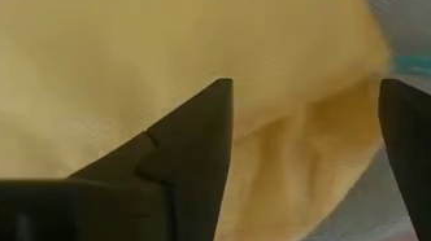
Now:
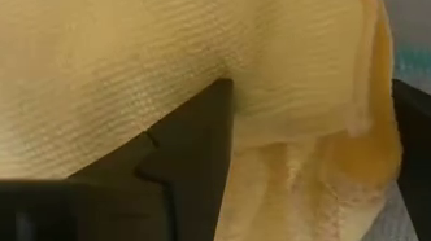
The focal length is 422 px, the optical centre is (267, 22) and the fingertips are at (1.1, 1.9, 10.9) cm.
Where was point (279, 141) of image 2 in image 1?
[280, 117]
